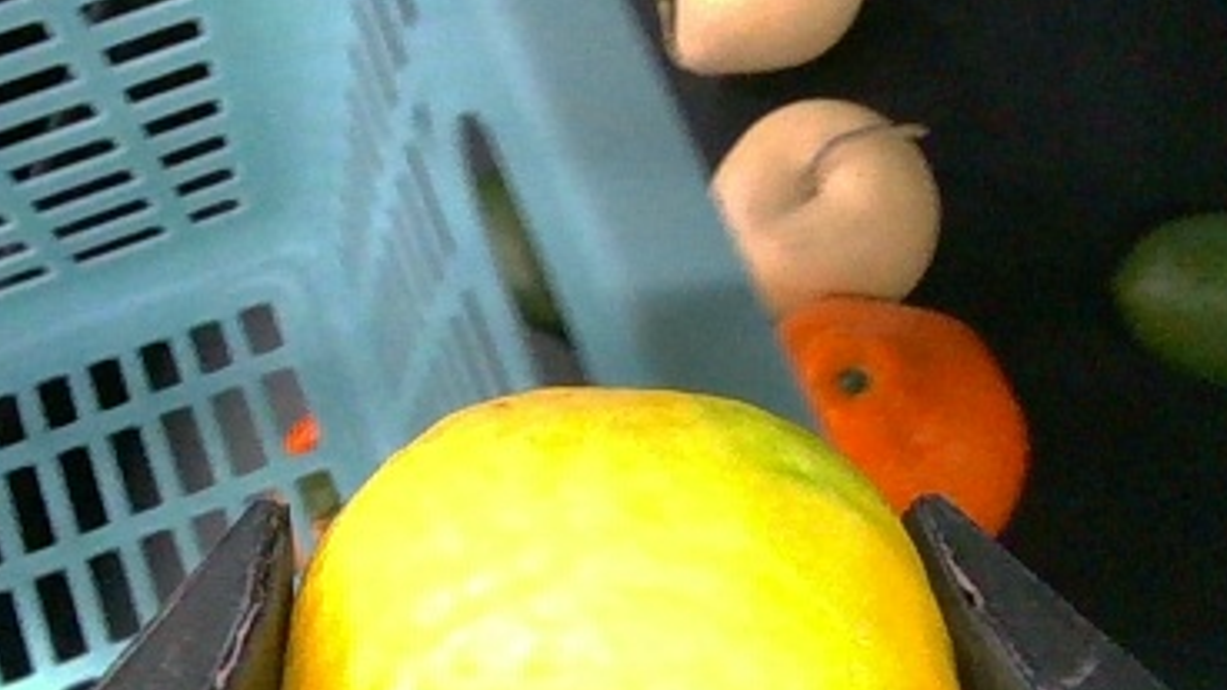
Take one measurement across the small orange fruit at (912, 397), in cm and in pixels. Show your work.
True size ≈ 8.9 cm
Edges: (850, 298), (998, 535)
Apparent size = √((998 − 850)² + (535 − 298)²) = 279 px
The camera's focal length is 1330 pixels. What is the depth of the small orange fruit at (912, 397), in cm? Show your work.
Depth = focal length × true size / apparent size = 1330 × 8.9 / 279 = 42.4 cm
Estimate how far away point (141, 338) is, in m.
0.344
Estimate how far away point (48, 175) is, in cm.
29.0
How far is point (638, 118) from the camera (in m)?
0.158
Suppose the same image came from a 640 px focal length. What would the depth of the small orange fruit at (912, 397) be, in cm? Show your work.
Depth = focal length × true size / apparent size = 640 × 8.9 / 279 = 20.4 cm
